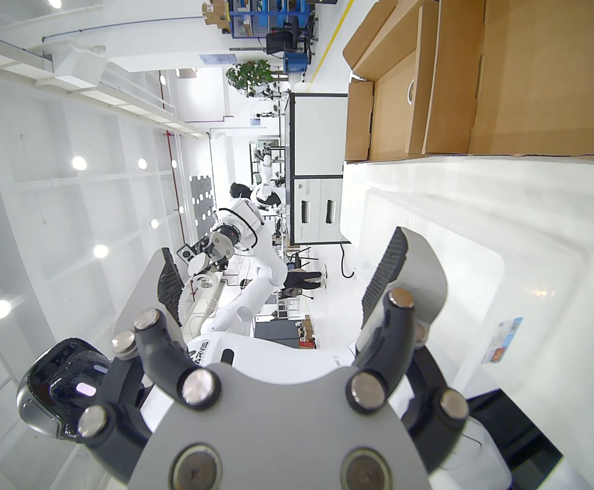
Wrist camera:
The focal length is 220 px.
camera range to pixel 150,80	4.90 meters
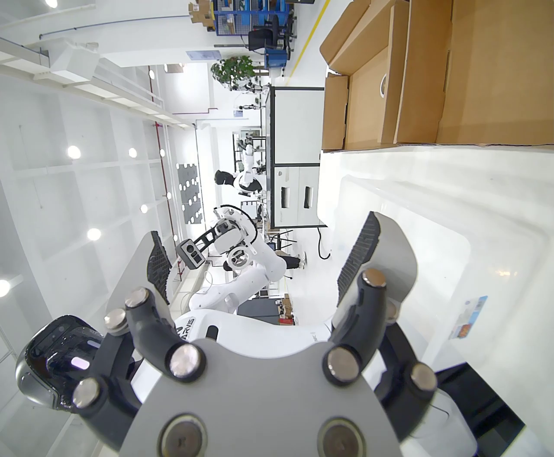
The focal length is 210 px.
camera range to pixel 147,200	5.65 meters
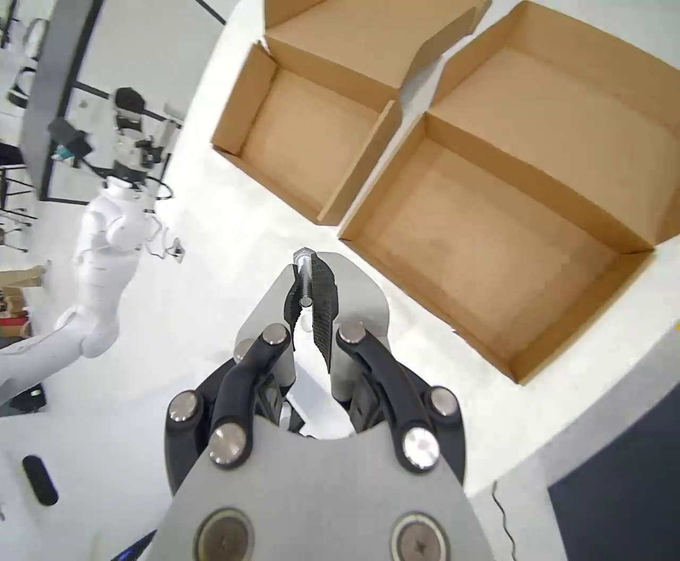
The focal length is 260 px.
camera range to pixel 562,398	0.33 meters
